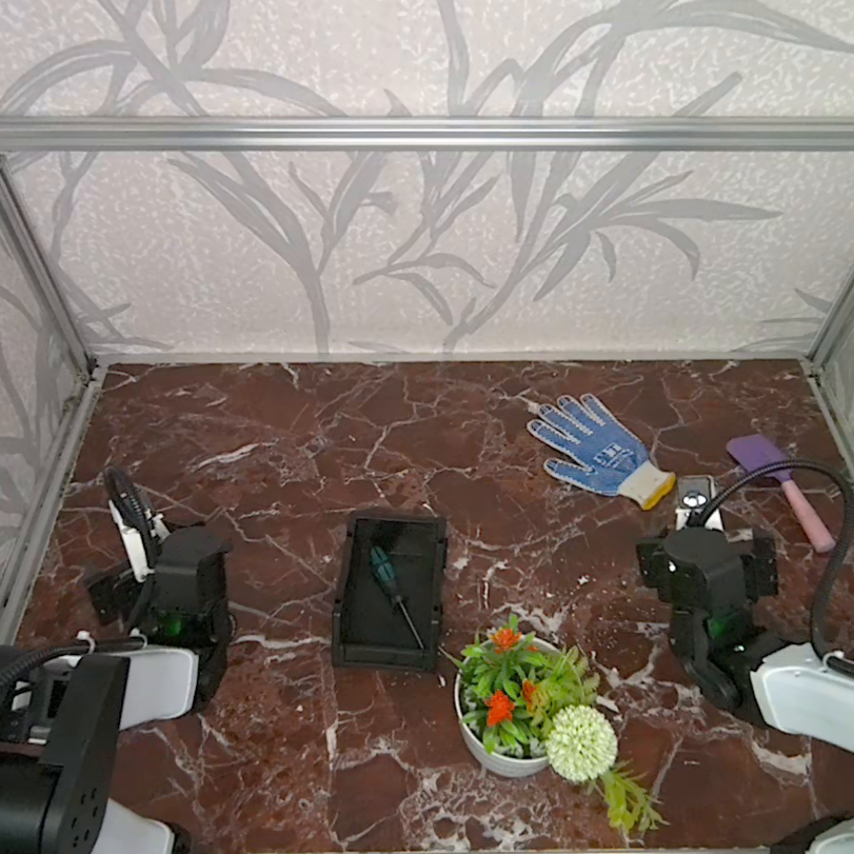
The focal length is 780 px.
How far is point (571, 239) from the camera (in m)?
1.118
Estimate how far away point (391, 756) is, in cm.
85.4
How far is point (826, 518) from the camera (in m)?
1.028
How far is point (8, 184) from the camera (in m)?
1.008
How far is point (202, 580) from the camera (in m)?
0.731
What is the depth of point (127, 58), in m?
0.908
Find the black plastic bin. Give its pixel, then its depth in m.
(389, 608), 0.960 m
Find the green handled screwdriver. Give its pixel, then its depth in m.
(379, 561), 0.978 m
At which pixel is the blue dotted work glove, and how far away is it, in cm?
(607, 461), 110.7 cm
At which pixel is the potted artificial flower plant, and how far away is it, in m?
(530, 702), 0.700 m
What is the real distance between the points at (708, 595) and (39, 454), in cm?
96.2
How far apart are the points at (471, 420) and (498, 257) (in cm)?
24.5
